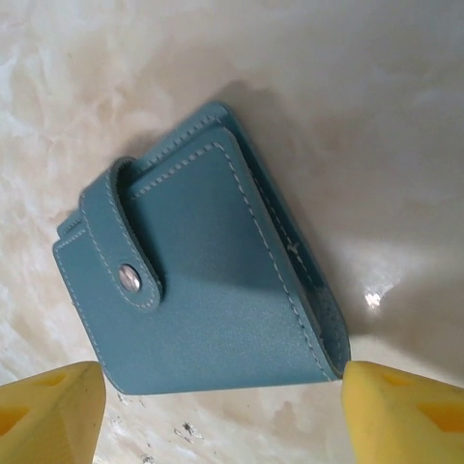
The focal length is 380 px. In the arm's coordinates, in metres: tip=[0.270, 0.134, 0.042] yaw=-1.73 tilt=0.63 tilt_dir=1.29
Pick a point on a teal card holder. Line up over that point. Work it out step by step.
Teal card holder: pixel (203, 291)
Going straight down, the gripper lands at: (252, 351)
Offset right in the image ≈ -0.016 m
Offset up in the image ≈ 0.014 m
Image right, in the arm's axes = (cos(yaw), sin(yaw)) = (cos(-1.73), sin(-1.73)) = (-0.159, -0.987)
Image up, in the arm's axes = (-sin(yaw), cos(yaw)) = (0.987, -0.159)
Move = offset right * image right + offset up * image up = -0.016 * (-0.159, -0.987) + 0.014 * (0.987, -0.159) = (0.016, 0.014) m
Goal = tip + move = (0.270, 0.134) + (0.016, 0.014) = (0.286, 0.148) m
Length of the move = sqrt(0.016^2 + 0.014^2) = 0.021 m
Lined up before moving (within 0.02 m)? 0.021 >= 0.02, so no
